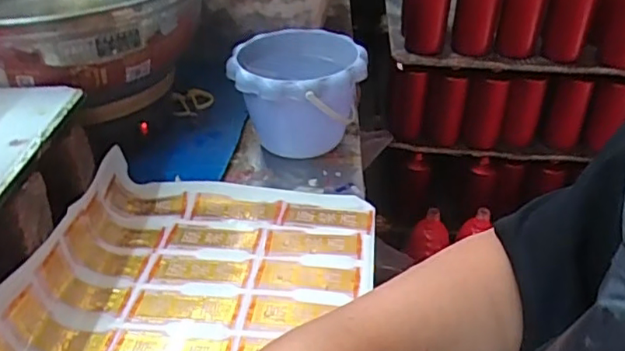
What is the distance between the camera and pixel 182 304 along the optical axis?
0.494 m

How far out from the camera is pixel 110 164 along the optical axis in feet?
1.947

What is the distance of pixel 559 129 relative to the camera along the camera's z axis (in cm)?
135.5

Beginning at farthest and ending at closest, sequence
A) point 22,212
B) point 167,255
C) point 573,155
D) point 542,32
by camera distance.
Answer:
point 573,155, point 542,32, point 167,255, point 22,212

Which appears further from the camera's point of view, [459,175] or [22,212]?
[459,175]

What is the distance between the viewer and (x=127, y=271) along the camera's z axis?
530mm

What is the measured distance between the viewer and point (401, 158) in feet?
4.565

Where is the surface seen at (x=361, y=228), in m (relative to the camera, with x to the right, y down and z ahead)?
(0.049, 0.053, 0.580)

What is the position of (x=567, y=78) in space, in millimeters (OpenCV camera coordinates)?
(559, -212, 1274)

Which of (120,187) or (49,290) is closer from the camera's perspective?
(49,290)

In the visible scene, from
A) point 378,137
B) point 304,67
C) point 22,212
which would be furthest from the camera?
point 378,137

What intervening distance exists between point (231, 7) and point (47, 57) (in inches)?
13.21

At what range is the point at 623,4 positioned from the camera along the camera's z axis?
3.776 feet

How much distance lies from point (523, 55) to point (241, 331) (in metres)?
1.033

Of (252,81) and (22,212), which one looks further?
(252,81)

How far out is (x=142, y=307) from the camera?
494 millimetres

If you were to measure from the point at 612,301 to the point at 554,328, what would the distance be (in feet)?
0.319

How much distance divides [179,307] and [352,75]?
30.7 centimetres

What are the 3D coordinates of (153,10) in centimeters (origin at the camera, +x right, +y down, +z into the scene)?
(-15.2, -15.8, 55.8)

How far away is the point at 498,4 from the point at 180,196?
3.159ft

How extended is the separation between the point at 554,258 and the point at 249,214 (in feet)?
1.180

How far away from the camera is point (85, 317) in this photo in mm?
483

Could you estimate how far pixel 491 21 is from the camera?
132.7 cm
